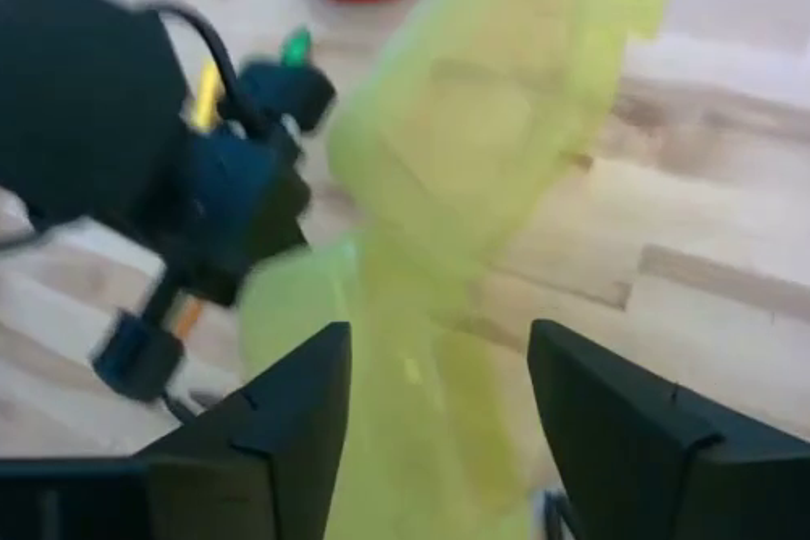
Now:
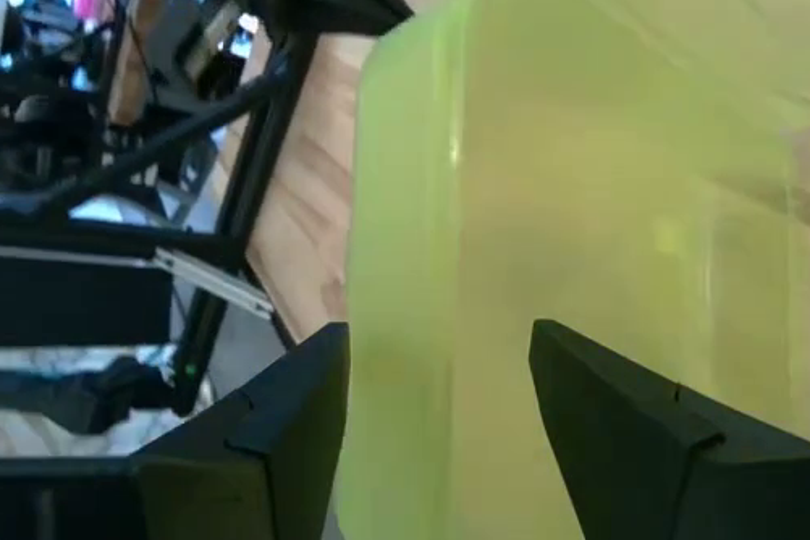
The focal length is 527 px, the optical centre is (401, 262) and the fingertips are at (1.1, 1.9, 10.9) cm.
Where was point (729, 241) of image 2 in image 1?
[443, 359]
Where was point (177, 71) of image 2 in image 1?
out of view
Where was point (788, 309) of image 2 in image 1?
[489, 402]
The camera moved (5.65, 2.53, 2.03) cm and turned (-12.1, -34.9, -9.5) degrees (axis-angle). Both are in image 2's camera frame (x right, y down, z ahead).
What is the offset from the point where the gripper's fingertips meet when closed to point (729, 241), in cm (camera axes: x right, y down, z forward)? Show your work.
In image 1: (443, 359)
Lens distortion: small
Without the rotation = (443, 359) rotated by (12.1, 34.9, 9.5) degrees = (815, 293)
Parallax in x = 815 − 729 = 86 px
Pixels from centre = 815 − 401 = 414 px
Depth = (focal length × move right − pixels from centre × move ahead) ÷ parallax = (527 × 5.65 − 414 × 2.03) ÷ 86 = (2977.55 − 840.42) ÷ 86 = 2137.13 ÷ 86 = 24.9 cm
Right of the camera ≈ 15.7 cm
Down from the camera ≈ -1.0 cm
From the fingertips = (right, down, depth) − fingertips = (15.7, -1.0, 24.9) − (1.1, 1.9, 10.9) = (14.6, -2.9, 14.0) cm
Would the fingertips close on that exact spot? no
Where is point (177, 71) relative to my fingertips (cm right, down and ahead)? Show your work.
In image 1: out of view, so can't triangulate
Estimated depth ≈ 24.8 cm
Right of the camera ≈ -10.7 cm
Down from the camera ≈ -9.1 cm
From the fingertips = (right, down, depth) − fingertips = (-10.7, -9.1, 24.8) − (1.1, 1.9, 10.9) = (-11.8, -11.0, 13.9) cm
Would the fingertips close on that exact spot? no
